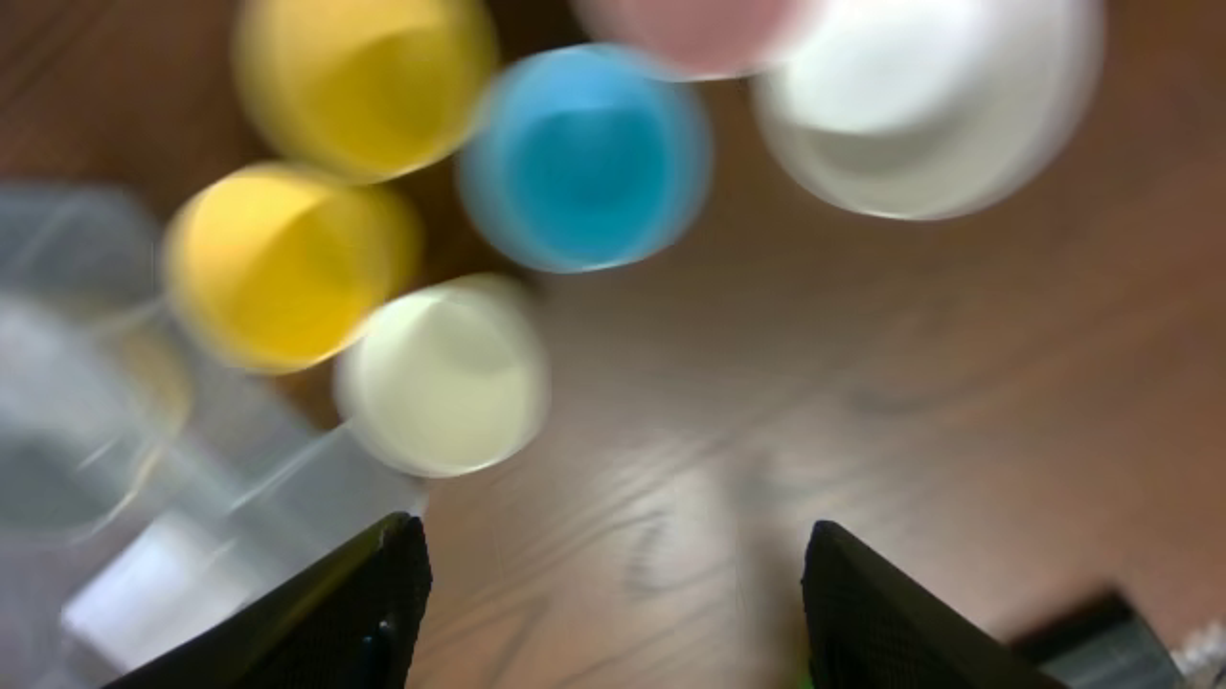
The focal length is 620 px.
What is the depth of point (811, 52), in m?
0.278
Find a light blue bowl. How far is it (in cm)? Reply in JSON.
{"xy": [585, 163], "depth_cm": 24.7}
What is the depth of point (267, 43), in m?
0.214
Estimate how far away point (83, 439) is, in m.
0.337
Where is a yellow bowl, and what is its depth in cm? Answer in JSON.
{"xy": [292, 249], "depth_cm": 25.0}
